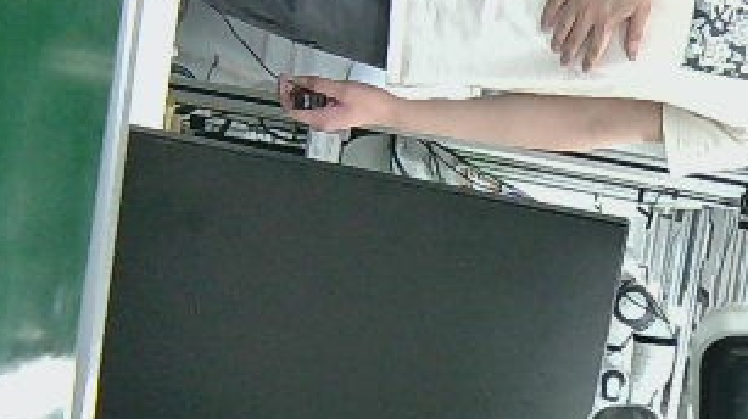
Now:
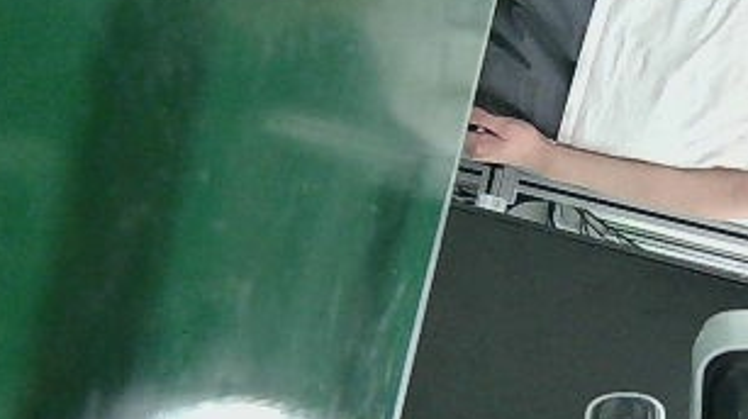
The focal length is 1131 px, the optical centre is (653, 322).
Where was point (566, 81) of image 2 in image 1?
[385, 6]
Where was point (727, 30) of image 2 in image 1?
out of view
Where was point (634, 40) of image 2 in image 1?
out of view
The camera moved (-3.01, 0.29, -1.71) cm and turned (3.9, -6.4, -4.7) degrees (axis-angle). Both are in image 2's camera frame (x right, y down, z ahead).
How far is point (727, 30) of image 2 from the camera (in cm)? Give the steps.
Match in image 1: out of view, so can't triangulate
Depth ≈ 142.3 cm
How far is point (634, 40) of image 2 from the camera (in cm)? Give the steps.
Match in image 1: out of view, so can't triangulate
Depth ≈ 143.9 cm
